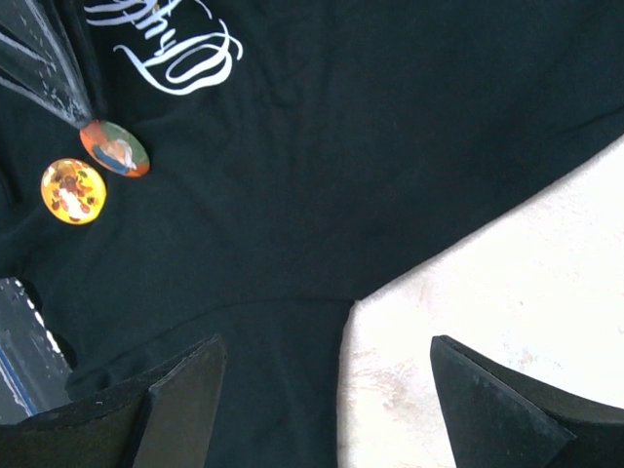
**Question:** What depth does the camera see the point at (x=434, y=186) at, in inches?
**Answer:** 7.8 in

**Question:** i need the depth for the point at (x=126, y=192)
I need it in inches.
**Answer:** 11.1 in

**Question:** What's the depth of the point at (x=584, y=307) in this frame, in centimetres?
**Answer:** 18.0 cm

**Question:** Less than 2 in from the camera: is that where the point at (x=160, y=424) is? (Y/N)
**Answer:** N

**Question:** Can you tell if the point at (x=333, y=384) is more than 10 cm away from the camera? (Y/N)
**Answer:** Y

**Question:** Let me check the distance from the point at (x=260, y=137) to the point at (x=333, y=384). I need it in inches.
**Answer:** 5.6 in

